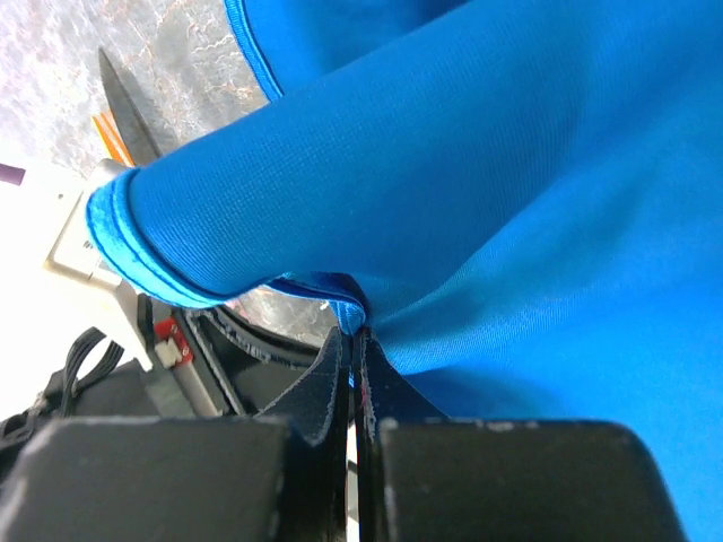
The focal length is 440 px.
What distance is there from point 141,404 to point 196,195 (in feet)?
0.407

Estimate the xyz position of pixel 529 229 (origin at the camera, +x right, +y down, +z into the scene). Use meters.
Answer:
(0.051, -0.013, 0.133)

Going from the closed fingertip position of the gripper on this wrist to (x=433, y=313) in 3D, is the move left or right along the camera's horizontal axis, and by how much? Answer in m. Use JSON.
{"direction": "right", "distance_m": 0.027}

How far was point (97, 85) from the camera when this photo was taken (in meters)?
0.260

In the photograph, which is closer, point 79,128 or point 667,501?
point 667,501

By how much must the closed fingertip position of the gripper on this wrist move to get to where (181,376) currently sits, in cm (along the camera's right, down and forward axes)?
(-6.7, 2.0, 2.1)

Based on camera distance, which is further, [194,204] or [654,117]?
[654,117]

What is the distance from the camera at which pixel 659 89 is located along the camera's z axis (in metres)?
0.103

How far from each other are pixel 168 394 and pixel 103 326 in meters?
0.035

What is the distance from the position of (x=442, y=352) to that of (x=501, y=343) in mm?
20

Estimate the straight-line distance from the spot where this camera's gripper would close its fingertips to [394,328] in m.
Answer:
0.014

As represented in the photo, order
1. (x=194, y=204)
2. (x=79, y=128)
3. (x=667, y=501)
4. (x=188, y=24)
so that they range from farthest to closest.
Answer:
(x=79, y=128) → (x=188, y=24) → (x=194, y=204) → (x=667, y=501)

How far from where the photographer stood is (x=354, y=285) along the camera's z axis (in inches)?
5.25

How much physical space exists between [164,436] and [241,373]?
0.524 ft

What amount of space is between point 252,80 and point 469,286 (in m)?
0.124

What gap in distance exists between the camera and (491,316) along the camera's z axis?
0.146 meters

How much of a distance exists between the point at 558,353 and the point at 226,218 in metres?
0.124

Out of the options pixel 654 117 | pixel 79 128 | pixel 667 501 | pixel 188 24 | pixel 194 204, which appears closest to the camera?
pixel 667 501

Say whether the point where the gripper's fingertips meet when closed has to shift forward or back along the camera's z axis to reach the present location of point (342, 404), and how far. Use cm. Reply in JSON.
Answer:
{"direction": "back", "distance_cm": 6.3}

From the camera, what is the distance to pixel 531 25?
92 mm

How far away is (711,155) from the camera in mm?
108

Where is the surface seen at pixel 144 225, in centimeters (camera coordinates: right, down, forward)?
(-4.2, -0.9, 8.5)

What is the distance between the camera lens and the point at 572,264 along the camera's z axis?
0.441 ft

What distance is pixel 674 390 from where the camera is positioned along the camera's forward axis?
0.481 feet

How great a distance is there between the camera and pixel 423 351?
152 millimetres

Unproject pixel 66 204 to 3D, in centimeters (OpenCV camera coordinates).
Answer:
(-9.9, -2.3, 14.7)

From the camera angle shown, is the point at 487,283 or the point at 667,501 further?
the point at 487,283
